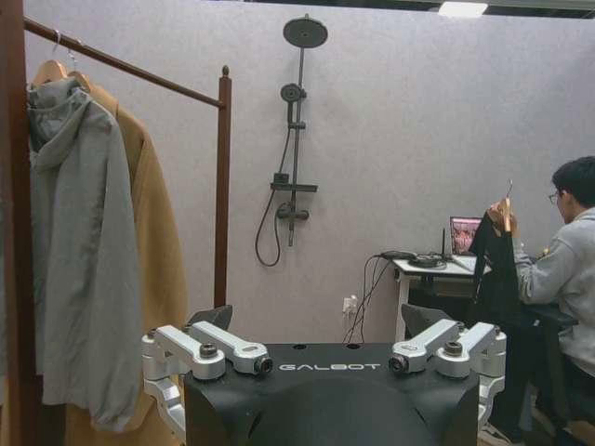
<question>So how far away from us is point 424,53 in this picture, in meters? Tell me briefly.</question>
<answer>I'd say 1.9 m.</answer>
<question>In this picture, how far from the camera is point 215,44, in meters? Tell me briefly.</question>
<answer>1.9 m, roughly.</answer>
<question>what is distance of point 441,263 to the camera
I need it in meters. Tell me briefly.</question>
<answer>1.7 m from the camera.</answer>
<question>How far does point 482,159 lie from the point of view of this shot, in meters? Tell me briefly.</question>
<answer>I'd estimate 2.0 m.</answer>
